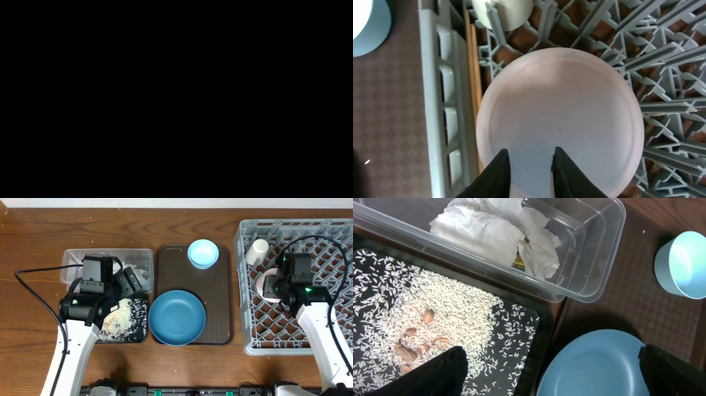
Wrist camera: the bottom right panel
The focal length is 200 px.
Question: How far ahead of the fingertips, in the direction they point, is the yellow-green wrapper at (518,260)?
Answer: Approx. 0.164 meters.

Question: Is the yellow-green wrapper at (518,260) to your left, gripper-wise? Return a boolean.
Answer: True

